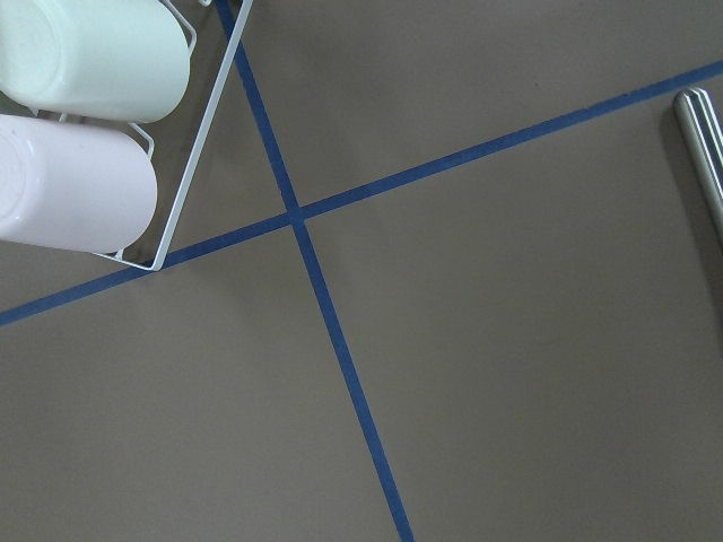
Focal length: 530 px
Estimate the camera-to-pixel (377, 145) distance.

about 39.7 cm

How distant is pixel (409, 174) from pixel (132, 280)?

about 22.4 cm

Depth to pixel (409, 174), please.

about 39.7 cm

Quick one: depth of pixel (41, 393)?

about 39.6 cm

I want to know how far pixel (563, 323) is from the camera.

about 39.2 cm

